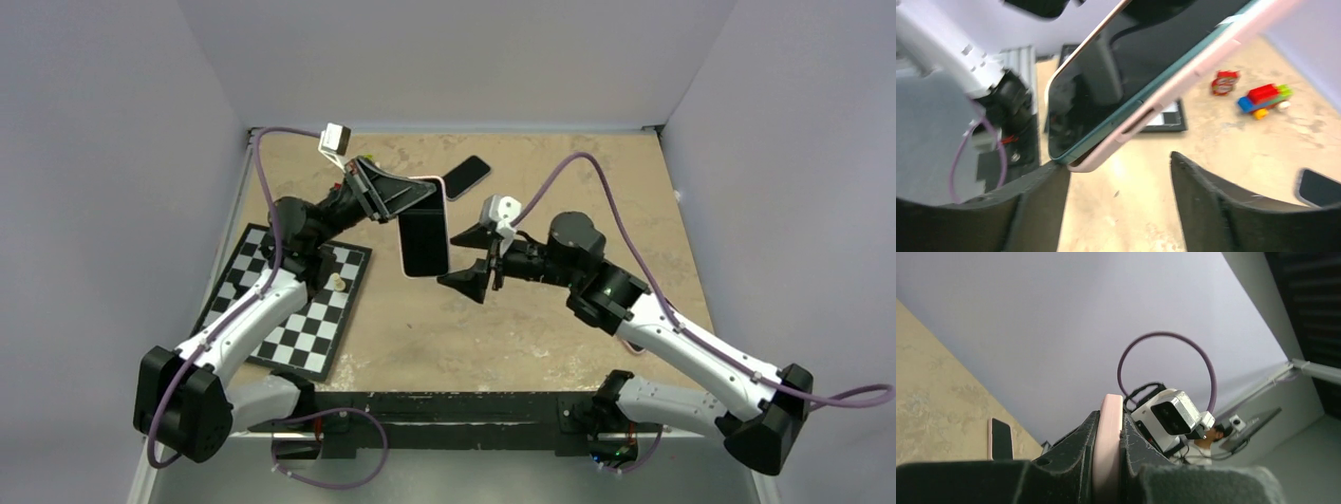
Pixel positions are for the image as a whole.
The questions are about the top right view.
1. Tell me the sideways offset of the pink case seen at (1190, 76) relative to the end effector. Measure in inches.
Around 1 in to the right.
